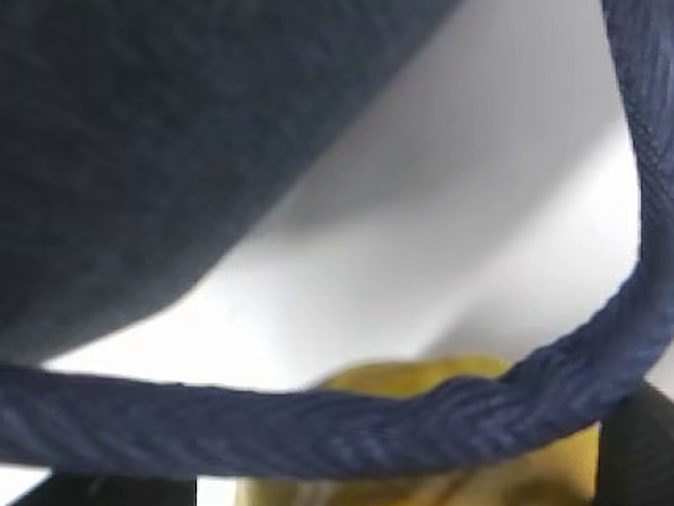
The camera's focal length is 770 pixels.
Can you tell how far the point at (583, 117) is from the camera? 19.7 centimetres
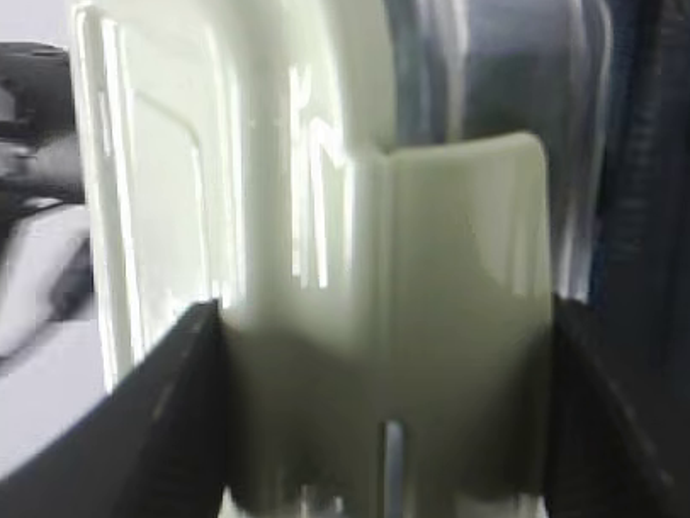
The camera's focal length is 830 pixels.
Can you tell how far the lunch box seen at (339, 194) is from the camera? 8.8 centimetres
